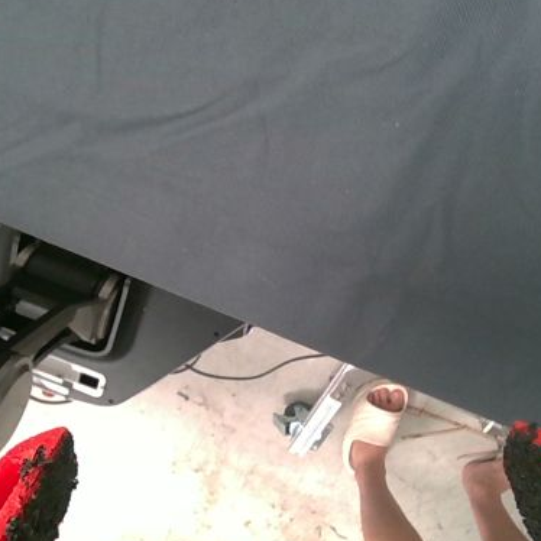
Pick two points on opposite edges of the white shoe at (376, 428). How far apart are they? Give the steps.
Real size ≈ 9.8 cm
Opposite edges: (352, 419), (392, 435)
Size in the image = √((392 - 352)² + (435 - 419)²) = 43 px
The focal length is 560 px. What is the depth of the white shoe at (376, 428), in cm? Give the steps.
Depth = focal length · real size / size in the image = 560 · 9.8 / 43 = 127.6 cm
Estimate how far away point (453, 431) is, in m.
1.463
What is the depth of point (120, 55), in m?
0.244
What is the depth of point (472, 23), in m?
0.222
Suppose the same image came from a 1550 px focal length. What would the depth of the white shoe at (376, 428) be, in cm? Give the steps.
Depth = focal length · real size / size in the image = 1550 · 9.8 / 43 = 353.3 cm
